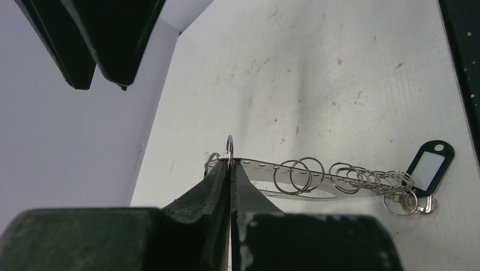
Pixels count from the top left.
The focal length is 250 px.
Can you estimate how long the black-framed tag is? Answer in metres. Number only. 0.046
